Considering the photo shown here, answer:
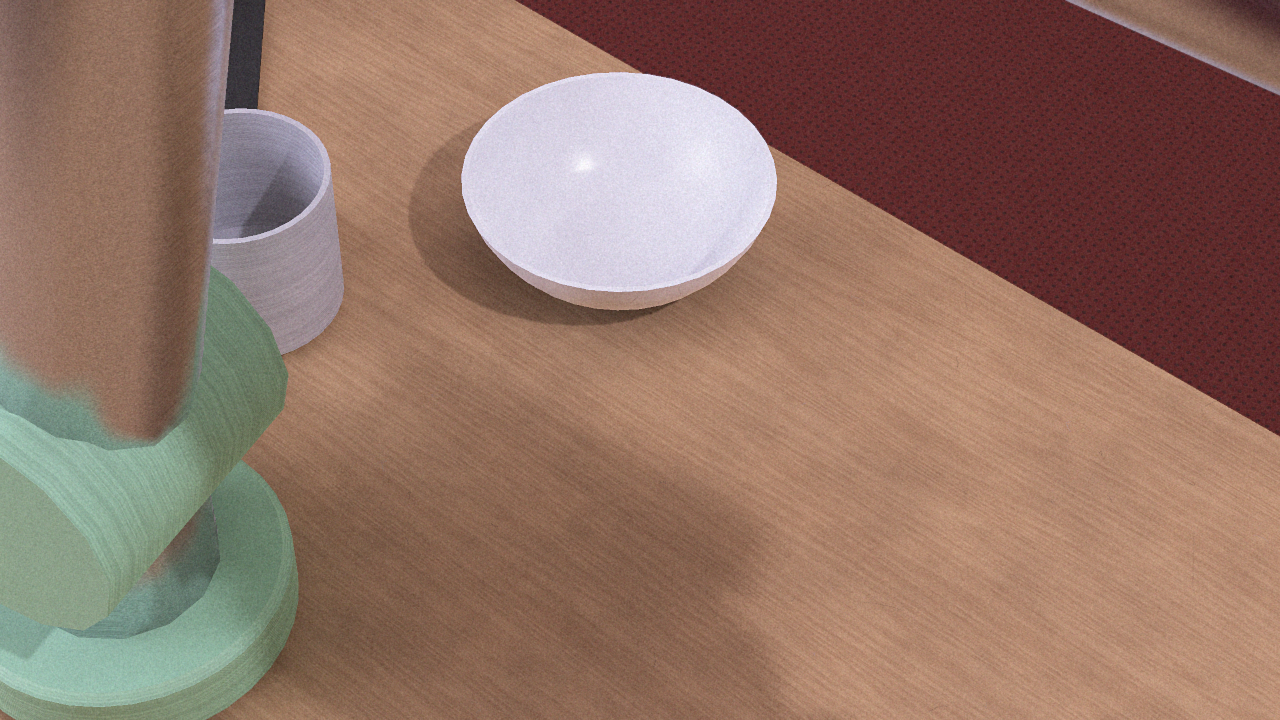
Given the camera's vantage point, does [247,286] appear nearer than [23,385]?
No

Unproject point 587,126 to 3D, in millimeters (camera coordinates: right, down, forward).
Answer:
(-26, -117, 1200)

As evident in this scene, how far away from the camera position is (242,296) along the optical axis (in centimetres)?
93.6

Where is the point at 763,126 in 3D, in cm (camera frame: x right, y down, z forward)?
(12.1, -22.8, 234.6)

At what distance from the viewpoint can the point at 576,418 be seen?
3.632 ft

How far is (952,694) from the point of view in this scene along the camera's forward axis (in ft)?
3.308

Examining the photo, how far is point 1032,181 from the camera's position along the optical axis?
90.52 inches

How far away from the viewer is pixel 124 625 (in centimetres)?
97.3

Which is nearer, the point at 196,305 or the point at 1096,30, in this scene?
the point at 196,305

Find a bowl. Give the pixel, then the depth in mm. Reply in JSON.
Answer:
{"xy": [619, 188], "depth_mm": 1201}

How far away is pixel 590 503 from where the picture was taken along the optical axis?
1.074 m

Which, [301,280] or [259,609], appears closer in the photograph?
[259,609]

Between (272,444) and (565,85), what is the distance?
0.779 ft

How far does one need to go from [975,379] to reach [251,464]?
13.29 inches

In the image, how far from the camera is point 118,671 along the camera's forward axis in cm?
96.8

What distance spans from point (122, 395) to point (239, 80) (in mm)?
425

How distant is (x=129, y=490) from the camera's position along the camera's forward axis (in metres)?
0.889

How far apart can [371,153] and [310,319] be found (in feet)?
0.435
